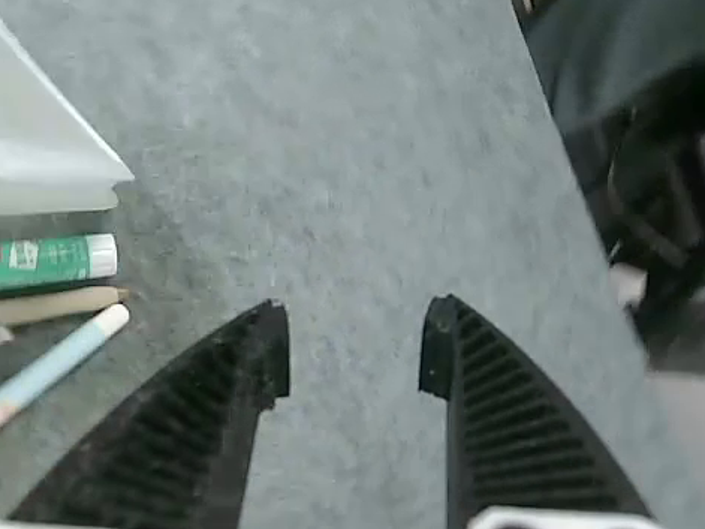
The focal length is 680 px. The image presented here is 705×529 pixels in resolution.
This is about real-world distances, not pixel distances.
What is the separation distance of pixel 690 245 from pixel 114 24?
137.2 cm

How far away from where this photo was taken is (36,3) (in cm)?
31.4

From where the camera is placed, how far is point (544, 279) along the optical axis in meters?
0.47

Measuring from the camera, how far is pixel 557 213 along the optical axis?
0.48 m

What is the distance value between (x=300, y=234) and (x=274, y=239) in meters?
0.02

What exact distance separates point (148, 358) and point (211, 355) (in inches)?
9.04

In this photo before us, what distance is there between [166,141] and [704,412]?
3.206 feet

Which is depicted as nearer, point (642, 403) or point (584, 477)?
point (584, 477)

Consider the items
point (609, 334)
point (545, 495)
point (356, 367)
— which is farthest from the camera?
point (609, 334)

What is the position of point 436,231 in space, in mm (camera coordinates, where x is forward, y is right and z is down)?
(428, 53, -21)

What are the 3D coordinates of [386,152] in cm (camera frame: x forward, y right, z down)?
(41.2, 2.1, -6.8)

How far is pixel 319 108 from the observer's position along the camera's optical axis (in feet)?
1.28

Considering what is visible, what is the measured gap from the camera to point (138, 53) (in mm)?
337

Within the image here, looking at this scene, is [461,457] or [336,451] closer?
[461,457]

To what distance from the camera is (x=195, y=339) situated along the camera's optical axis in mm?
343

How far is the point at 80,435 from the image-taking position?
1.034 ft

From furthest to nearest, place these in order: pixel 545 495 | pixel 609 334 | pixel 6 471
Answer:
1. pixel 609 334
2. pixel 6 471
3. pixel 545 495

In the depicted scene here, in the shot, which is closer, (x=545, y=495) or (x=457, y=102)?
(x=545, y=495)

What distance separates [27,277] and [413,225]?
0.22 meters

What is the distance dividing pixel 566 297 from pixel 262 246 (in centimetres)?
23.2

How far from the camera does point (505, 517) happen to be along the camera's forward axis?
79 millimetres

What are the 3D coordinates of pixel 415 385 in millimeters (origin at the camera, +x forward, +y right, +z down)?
(411, 37, 72)

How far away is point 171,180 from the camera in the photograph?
0.34m
